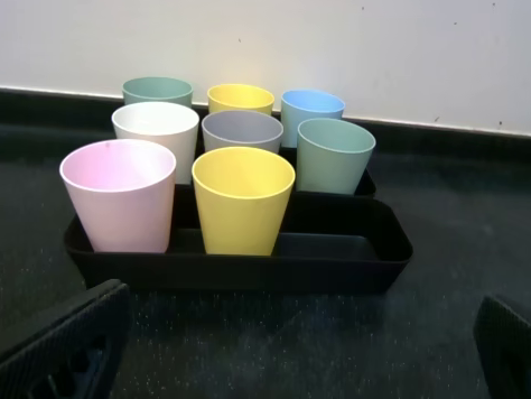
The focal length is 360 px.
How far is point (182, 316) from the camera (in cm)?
26.6
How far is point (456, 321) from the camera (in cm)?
29.4
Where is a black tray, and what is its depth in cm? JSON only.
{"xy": [343, 248], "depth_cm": 34.9}
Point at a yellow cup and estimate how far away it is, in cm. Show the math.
Location: (243, 175)
Opposite edges: (241, 253), (244, 147)
Apparent size = sqrt((244 - 241)^2 + (253 - 147)^2) = 106 px
Real size ≈ 8.9 cm
Depth = focal length * real size / apparent size = 360 * 8.9 / 106 = 30.2 cm
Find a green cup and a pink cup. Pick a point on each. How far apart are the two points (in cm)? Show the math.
Green cup: at (331, 131), depth ≈ 39.8 cm
Pink cup: at (119, 170), depth ≈ 28.9 cm
Difference across the image ≈ 19.0 cm
Depth difference = 39.8 - 28.9 = 10.9 cm
Straight-line distance = sqrt(difference across the image^2 + depth difference^2) = sqrt(19.0^2 + 10.9^2) = 21.9 cm
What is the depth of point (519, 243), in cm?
39.3
